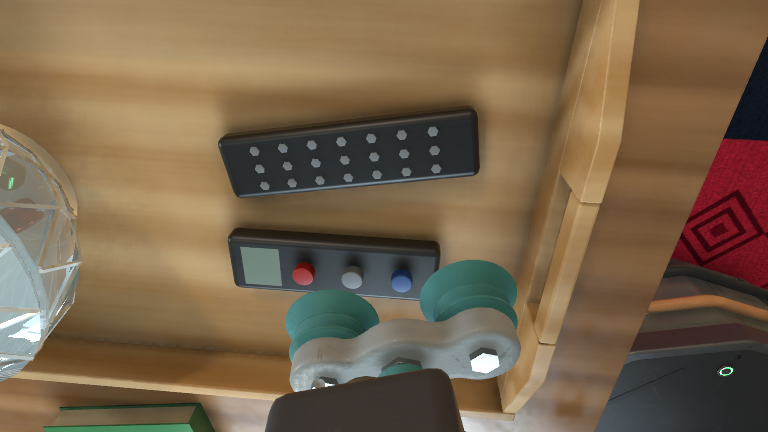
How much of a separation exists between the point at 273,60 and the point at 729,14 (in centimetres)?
23.5

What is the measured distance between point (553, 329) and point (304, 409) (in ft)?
0.658

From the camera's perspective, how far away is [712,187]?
2.395 feet

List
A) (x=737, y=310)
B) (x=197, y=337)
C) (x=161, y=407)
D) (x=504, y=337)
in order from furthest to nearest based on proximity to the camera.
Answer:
(x=737, y=310)
(x=161, y=407)
(x=197, y=337)
(x=504, y=337)

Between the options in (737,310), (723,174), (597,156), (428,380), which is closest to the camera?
(428,380)

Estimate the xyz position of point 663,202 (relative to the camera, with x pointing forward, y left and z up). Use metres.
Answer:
(0.271, -0.173, 0.008)

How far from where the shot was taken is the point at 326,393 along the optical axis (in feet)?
0.240

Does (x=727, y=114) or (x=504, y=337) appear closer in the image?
(x=504, y=337)

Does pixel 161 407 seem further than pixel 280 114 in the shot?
Yes

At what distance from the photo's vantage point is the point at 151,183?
0.932 ft

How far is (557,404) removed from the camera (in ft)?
1.207

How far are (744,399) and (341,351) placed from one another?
2.430ft

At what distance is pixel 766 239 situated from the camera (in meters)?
0.770

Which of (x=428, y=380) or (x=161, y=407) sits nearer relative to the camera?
(x=428, y=380)

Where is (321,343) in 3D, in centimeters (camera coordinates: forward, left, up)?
(13.2, 1.9, -3.9)

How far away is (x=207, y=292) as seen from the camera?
32.7cm

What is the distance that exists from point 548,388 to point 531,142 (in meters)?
0.219

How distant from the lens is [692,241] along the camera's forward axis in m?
0.782

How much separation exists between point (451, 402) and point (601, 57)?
0.176 metres

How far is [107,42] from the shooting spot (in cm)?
24.2

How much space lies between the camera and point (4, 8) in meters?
0.237

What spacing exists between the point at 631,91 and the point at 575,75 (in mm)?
47

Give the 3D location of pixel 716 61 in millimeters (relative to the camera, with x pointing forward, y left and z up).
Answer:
(230, -175, 81)
